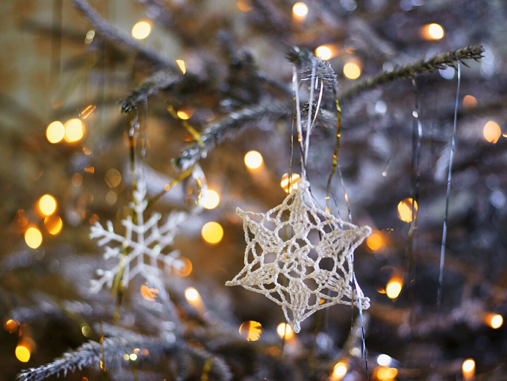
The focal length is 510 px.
Work out how far the spot at (x=33, y=318) is from the camera's viewpoint. [centimetres] Leave out the unit.
Answer: 45.2
How far from the evergreen sprig @ (x=417, y=69) is the silver hanging string @ (x=449, y=191)? [centimetres] Leave out the unit.
Answer: 7.8
What's the z-distance of the evergreen sprig @ (x=417, y=69) from the camera? [centimetres] Leave out the unit.
Answer: 30.1
Please compare the white snowflake ornament @ (x=300, y=258) and the spot at (x=215, y=326) and say which is nearer to the camera.
Answer: white snowflake ornament @ (x=300, y=258)
Please tell me the depth of the silver hanging string @ (x=449, y=191) as seen from the camera. [centimetres] Leave out the unit.
Answer: 31.8
